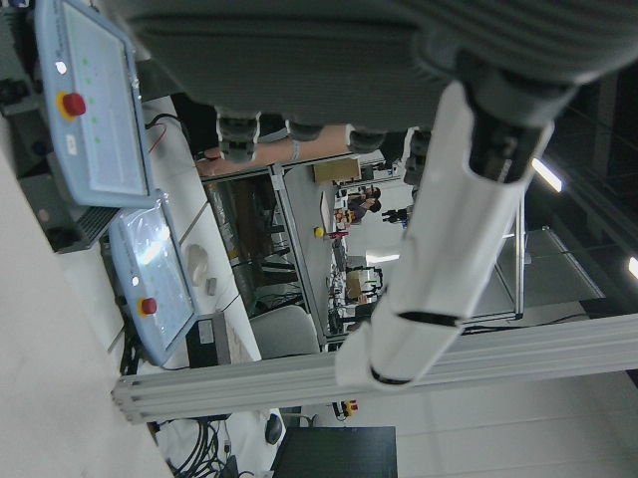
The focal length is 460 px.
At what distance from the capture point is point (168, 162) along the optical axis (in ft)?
3.49

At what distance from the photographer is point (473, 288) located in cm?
9.8

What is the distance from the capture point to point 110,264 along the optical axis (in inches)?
31.04

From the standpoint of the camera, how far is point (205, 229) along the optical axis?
1.22 m

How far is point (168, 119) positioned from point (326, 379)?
77.7 cm

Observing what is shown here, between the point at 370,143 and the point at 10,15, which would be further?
the point at 10,15

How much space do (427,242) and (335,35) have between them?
0.141 ft

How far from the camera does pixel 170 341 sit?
2.921 feet

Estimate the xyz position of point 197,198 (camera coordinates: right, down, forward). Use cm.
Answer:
(-32.2, -10.1, 120.8)

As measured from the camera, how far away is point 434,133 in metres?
0.09

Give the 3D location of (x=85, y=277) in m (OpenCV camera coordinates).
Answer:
(-0.371, 0.064, 0.726)

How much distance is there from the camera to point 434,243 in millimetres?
93

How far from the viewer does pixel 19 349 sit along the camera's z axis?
0.48 metres

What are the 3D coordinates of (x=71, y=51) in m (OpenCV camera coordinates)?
(-0.341, -0.254, 0.628)

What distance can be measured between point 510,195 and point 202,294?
1123 mm

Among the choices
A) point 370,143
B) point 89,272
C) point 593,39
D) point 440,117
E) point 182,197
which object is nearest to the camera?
point 593,39

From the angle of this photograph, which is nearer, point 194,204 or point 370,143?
point 370,143

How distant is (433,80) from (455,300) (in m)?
0.05

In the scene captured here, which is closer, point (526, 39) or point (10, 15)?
point (526, 39)

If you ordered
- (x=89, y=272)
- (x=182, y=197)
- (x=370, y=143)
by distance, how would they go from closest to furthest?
(x=370, y=143)
(x=89, y=272)
(x=182, y=197)

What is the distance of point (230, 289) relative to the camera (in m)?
1.33

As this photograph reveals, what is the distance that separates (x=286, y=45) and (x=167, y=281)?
892mm

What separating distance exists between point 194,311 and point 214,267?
0.24 metres
